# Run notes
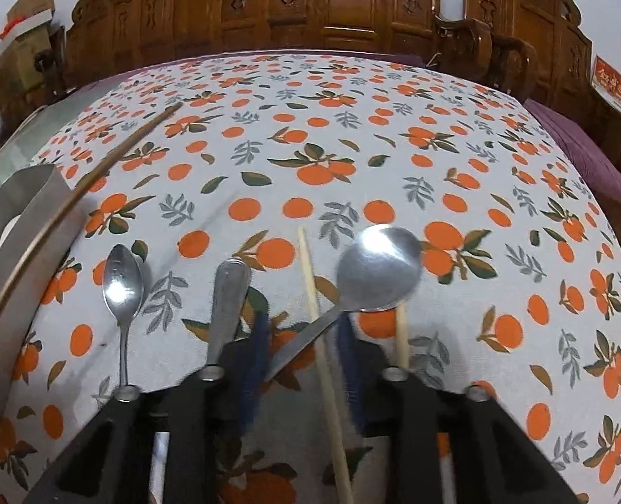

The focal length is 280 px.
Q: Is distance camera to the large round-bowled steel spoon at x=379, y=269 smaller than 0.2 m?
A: yep
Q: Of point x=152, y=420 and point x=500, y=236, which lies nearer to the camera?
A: point x=152, y=420
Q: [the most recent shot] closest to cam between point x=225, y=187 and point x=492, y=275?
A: point x=492, y=275
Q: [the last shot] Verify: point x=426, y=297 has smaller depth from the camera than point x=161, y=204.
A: yep
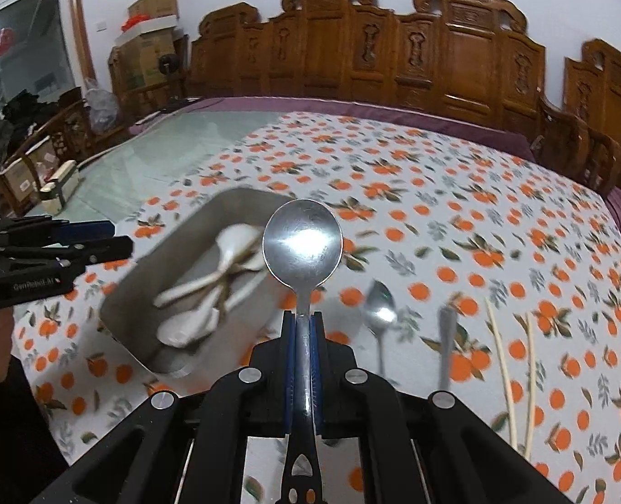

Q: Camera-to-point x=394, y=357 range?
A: about 0.208 m
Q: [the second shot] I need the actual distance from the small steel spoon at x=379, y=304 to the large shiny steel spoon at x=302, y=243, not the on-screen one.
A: about 0.130 m
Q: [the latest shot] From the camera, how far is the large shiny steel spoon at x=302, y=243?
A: about 0.146 m
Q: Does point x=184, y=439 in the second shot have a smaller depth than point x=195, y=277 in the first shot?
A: yep
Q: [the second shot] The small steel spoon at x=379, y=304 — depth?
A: about 0.245 m
